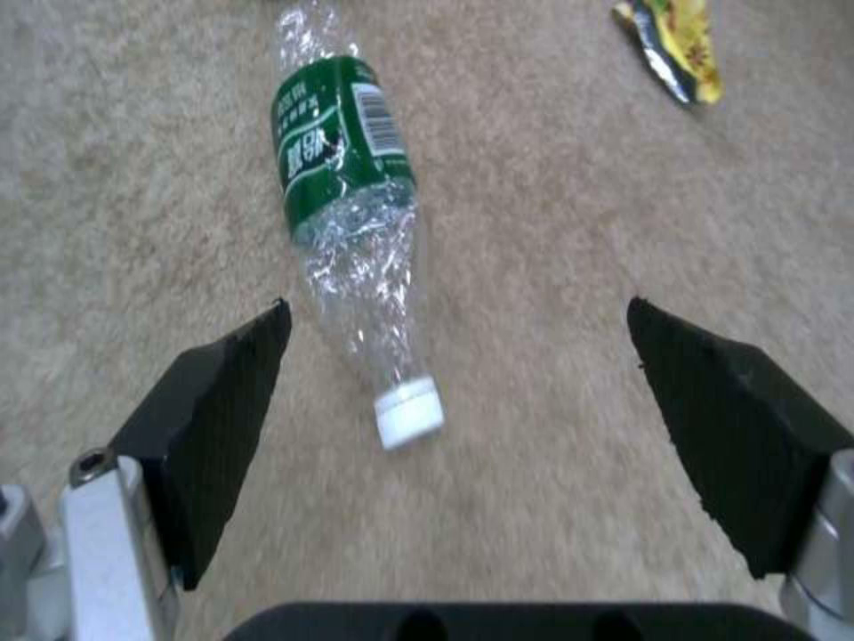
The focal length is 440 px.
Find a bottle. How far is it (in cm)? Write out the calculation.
Pixel: (345, 174)
Opposite edges: (291, 234), (417, 211)
Apparent size = sqrt((417 - 291)^2 + (234 - 211)^2) = 128 px
Physical size ≈ 6.1 cm
Distance = focal length * physical size / apparent size = 440 * 6.1 / 128 = 21.0 cm
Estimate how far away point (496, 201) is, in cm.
26.3
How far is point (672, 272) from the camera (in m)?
0.286
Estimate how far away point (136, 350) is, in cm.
18.5
